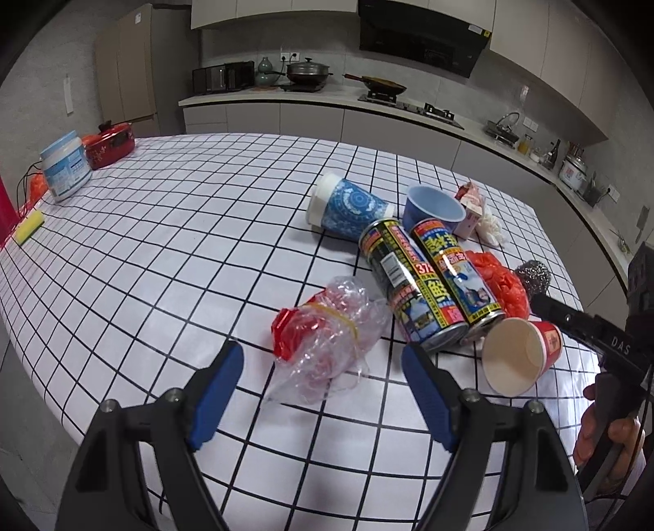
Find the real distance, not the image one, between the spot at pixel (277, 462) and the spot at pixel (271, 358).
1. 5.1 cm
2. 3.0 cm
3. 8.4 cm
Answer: 3.
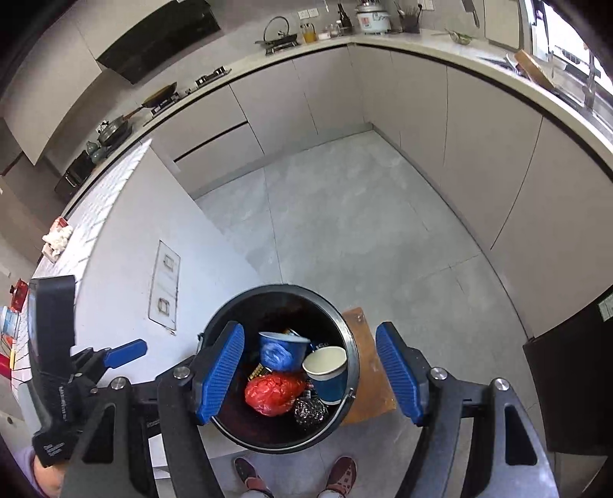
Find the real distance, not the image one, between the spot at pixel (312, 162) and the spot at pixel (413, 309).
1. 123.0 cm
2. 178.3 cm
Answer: 1.
